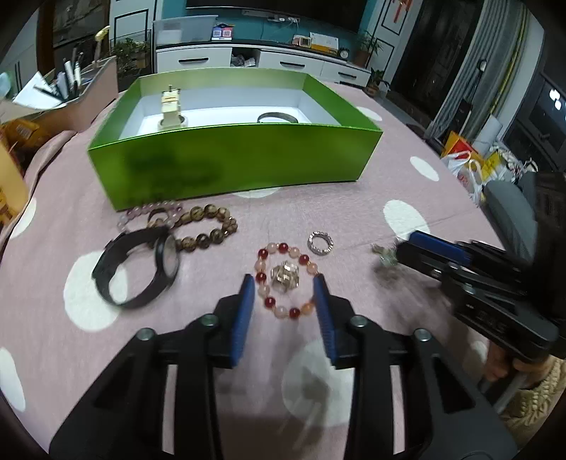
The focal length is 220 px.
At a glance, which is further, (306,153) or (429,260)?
(306,153)

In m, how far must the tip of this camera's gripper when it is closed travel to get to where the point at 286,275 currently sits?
0.031

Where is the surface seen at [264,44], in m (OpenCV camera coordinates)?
(-0.154, -1.459, 1.316)

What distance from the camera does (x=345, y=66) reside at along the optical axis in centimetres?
163.6

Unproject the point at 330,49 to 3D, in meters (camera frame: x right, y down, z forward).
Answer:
(0.479, -1.773, 1.642)

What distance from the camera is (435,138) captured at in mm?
1670

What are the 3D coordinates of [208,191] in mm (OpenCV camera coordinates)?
(-69, -30, 190)

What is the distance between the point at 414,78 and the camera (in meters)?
2.076

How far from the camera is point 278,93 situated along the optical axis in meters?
0.322

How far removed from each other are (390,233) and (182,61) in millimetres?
1813

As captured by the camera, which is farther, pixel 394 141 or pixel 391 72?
pixel 391 72

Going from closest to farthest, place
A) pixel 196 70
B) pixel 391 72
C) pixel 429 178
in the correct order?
1. pixel 196 70
2. pixel 429 178
3. pixel 391 72

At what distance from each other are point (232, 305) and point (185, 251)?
88mm

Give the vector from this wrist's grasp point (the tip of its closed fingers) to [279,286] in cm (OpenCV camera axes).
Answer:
(-0.2, 1.2, 2.7)

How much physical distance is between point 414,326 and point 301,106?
0.363 meters

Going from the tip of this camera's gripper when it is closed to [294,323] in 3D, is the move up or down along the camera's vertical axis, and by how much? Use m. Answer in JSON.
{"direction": "down", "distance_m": 0.035}

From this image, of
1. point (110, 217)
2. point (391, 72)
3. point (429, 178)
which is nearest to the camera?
point (110, 217)

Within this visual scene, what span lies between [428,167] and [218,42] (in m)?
1.721

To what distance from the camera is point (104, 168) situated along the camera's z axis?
0.408 feet

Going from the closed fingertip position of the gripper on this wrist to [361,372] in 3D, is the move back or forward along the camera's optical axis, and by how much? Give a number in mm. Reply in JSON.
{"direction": "back", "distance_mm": 78}

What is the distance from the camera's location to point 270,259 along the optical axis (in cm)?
17.1

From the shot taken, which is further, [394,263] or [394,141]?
[394,141]

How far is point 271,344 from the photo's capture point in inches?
5.17

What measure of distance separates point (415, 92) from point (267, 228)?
3.259m

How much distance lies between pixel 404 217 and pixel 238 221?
19.3 centimetres

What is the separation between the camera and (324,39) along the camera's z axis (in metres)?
1.560

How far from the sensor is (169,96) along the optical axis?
20.1 centimetres
